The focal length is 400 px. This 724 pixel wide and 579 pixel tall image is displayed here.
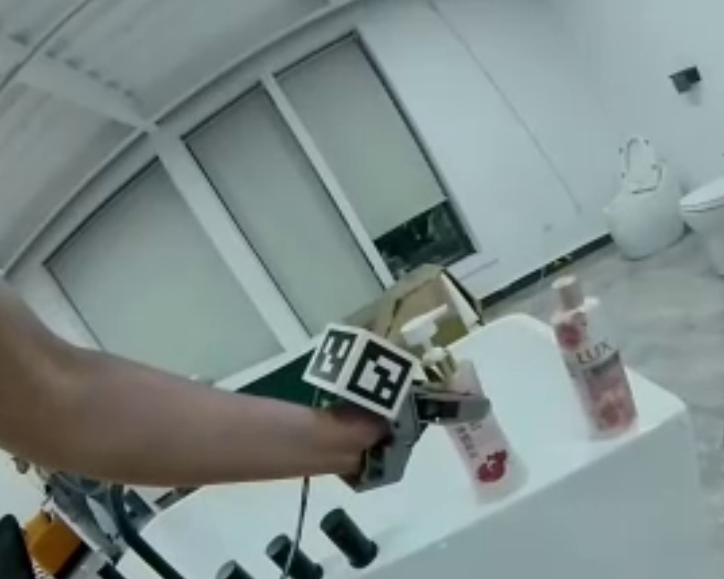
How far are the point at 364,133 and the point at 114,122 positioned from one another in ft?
6.490

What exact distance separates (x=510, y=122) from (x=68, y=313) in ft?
13.797

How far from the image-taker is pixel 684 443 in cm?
41.3

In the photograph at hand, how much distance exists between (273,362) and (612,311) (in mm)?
2455

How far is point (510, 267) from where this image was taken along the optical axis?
11.184 ft

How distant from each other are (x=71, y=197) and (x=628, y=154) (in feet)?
14.314

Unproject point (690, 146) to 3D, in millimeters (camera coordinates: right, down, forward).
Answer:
(2170, -1144, 2391)

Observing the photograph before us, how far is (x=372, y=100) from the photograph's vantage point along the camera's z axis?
342.7 cm

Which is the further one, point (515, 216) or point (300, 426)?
point (515, 216)

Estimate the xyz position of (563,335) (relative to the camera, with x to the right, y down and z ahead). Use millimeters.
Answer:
(228, 42, 431)

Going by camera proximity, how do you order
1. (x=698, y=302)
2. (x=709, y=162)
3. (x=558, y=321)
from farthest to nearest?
(x=709, y=162)
(x=698, y=302)
(x=558, y=321)

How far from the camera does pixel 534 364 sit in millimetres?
770

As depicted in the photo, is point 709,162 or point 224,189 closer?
point 709,162

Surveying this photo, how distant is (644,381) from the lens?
0.494m

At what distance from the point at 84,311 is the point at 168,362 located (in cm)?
97.5

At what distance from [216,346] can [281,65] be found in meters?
2.382

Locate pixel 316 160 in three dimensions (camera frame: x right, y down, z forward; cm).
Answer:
(-36.7, -103.8, 339.7)

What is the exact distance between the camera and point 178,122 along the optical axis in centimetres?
336.8

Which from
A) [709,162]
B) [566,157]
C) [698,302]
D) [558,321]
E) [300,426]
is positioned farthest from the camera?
[566,157]

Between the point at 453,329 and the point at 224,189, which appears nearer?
the point at 453,329

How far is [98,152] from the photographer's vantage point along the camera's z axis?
125.25 inches

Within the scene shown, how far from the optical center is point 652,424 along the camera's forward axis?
41.6 centimetres

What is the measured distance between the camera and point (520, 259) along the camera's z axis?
3.392 m
